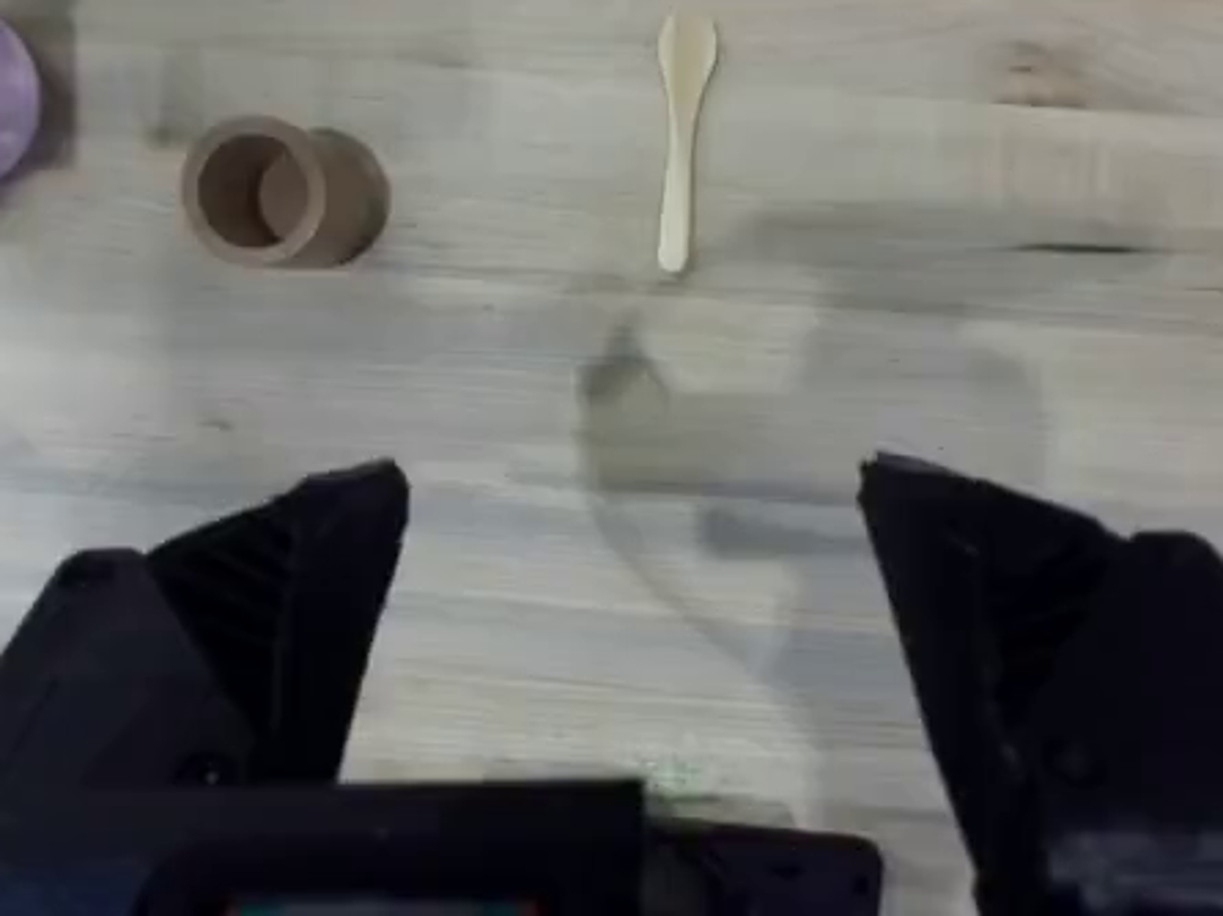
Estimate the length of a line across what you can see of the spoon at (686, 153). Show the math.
Physical size ≈ 10.6 cm
Opposite edges: (686, 17), (686, 270)
Apparent size = 270 - 17 = 253 px
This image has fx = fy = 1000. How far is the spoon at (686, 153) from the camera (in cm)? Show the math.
Distance = focal length * physical size / apparent size = 1000 * 10.6 / 253 = 41.9 cm
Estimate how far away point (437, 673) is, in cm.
46.9
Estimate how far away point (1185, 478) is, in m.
0.440
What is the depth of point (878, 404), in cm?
44.3
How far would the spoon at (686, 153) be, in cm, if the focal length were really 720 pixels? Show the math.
Distance = focal length * physical size / apparent size = 720 * 10.6 / 253 = 30.2 cm
